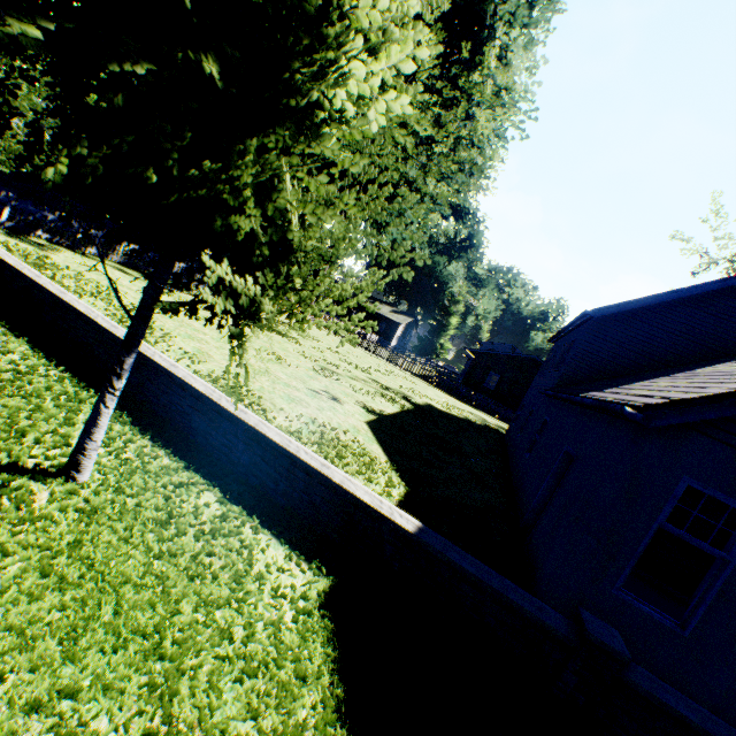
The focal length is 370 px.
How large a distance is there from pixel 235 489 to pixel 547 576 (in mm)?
5071

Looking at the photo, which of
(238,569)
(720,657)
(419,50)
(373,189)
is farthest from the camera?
(720,657)

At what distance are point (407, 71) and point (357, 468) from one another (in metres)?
6.67

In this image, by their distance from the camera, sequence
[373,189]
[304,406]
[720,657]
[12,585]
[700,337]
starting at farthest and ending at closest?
[700,337]
[304,406]
[720,657]
[373,189]
[12,585]

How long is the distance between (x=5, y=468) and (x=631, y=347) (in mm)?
17353

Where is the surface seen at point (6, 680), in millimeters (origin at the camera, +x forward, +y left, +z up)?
(2211, 2173, -1876)

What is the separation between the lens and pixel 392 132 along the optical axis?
3.69 m

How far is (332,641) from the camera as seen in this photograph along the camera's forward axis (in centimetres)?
345

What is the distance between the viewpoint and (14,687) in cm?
215

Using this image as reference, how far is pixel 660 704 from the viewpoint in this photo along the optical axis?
12.1 feet

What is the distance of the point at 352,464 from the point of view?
766cm

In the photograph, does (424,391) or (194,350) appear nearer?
(194,350)

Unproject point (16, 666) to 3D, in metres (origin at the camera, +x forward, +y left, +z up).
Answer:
(2.26, 2.16, -1.83)

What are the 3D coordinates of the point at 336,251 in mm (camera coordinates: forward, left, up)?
(3352, 288, 1063)

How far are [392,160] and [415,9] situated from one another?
2.03 m

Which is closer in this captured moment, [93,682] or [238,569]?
[93,682]

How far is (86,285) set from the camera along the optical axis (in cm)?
1123

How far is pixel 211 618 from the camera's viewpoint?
311 cm

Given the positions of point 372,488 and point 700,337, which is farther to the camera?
point 700,337

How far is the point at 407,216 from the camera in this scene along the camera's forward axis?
28.4 m

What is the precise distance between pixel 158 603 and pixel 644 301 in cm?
1666

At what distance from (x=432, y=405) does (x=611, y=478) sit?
52.9 feet

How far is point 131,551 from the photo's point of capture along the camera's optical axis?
11.2 ft
